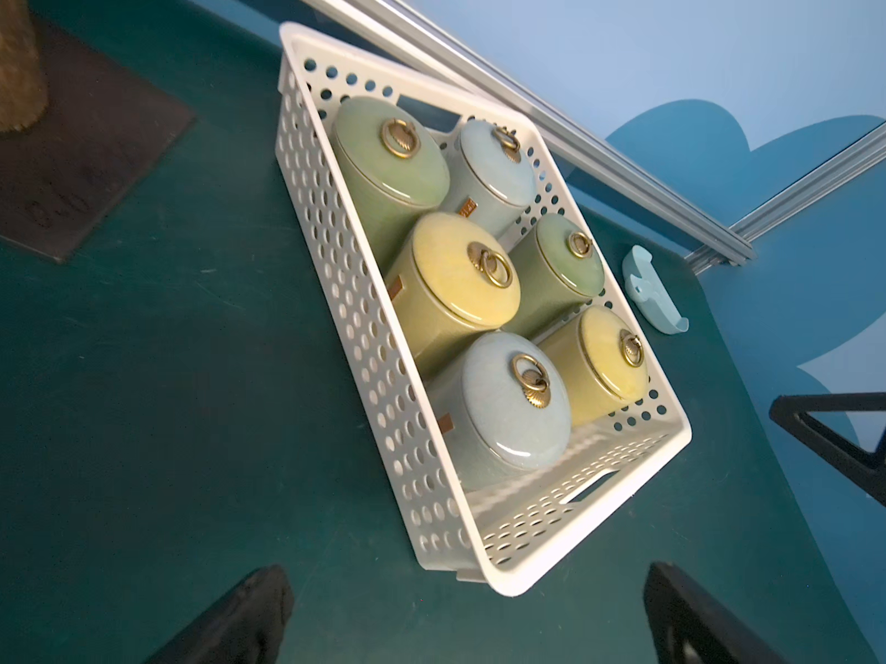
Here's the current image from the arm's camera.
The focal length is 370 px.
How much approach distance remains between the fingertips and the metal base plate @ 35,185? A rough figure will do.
144 mm.

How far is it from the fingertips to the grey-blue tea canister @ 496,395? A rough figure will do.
107 mm.

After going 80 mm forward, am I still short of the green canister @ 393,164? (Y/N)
Y.

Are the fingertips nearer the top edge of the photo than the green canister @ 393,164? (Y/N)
N.

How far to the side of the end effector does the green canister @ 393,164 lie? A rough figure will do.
Left 45 mm.

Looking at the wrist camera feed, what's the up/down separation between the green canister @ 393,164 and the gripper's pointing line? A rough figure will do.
Up 84 mm.

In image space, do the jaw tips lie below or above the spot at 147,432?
Below.

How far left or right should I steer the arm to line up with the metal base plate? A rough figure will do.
Left 221 mm.

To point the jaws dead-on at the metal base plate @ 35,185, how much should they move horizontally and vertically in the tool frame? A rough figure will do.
Left 221 mm, up 77 mm.

